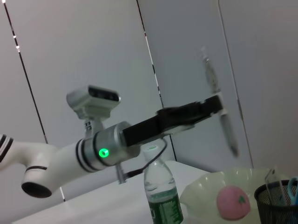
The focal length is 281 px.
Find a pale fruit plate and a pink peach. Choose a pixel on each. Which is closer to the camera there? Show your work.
Pale fruit plate: at (201, 190), depth ≈ 61.4 cm
Pink peach: at (231, 203), depth ≈ 54.0 cm
Comparison: 54.0 < 61.4
Closer: pink peach
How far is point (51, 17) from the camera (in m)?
0.85
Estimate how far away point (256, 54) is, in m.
0.55
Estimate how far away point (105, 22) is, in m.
0.91
